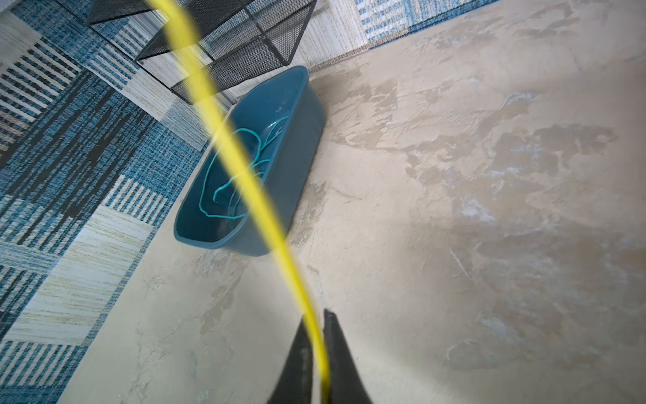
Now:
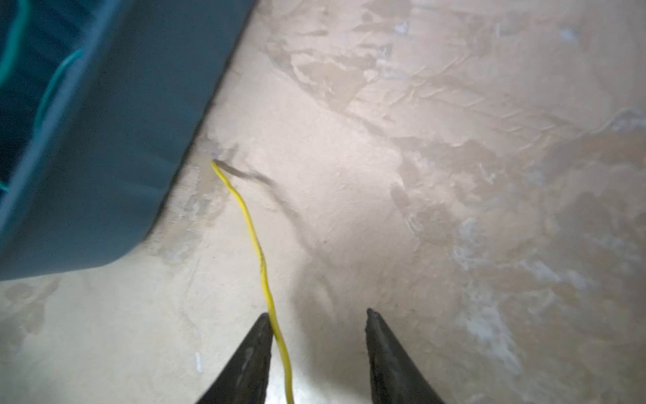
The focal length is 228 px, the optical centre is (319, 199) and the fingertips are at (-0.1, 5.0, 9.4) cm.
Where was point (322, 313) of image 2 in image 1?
[384, 236]
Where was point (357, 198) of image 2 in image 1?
[389, 180]
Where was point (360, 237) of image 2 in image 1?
[394, 196]
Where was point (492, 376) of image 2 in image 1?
[483, 231]
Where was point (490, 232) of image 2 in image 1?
[461, 168]
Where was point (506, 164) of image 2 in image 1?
[460, 137]
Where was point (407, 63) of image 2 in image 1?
[400, 119]
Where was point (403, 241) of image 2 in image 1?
[417, 189]
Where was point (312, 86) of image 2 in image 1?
[357, 145]
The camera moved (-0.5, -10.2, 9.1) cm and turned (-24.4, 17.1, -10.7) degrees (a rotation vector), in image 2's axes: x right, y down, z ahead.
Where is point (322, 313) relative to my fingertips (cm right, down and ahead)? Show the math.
In image 1: (384, 236)
Lens distortion: small
Without the rotation = (384, 236) rotated by (24.4, -17.1, 10.7) degrees = (315, 142)
Parallax in y = 142 - 313 = -171 px
Pixels from centre = 142 - 199 = -57 px
Depth = (focal length * move down - pixels from centre * move ahead) / parallax = (228 * (-10.2) - (-57) * 9.1) / (-171) = (-2325.6 - (-518.7)) / (-171) = -1806.9 / (-171) = 10.6 cm
Right of the camera ~ 0.1 cm
Down from the camera ~ 5.0 cm
From the fingertips = (right, down, depth) - fingertips = (0.1, 5.0, 10.6) - (-0.1, 5.0, 9.4) = (0.2, 0.0, 1.2) cm
Between the fingers? maybe
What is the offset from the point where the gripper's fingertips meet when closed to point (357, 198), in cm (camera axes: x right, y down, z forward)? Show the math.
In image 1: (389, 180)
Lens distortion: small
Without the rotation = (389, 180) rotated by (24.4, -17.1, 10.7) degrees = (335, 84)
Parallax in y = 84 - 198 = -114 px
Pixels from centre = 84 - 199 = -115 px
Depth = (focal length * move down - pixels from centre * move ahead) / parallax = (228 * (-10.2) - (-115) * 9.1) / (-114) = (-2325.6 - (-1046.5)) / (-114) = -1279.1 / (-114) = 11.2 cm
Right of the camera = (x - centre x) * depth / focal length = (357 - 319) * 11.2 / 228 = 1.9 cm
Down from the camera = (y - centre y) * depth / focal length = (198 - 199) * 11.2 / 228 = 0.0 cm
From the fingertips = (right, down, depth) - fingertips = (1.9, 0.0, 11.2) - (-0.1, 5.0, 9.4) = (2.0, -5.0, 1.8) cm
Between the fingers? no
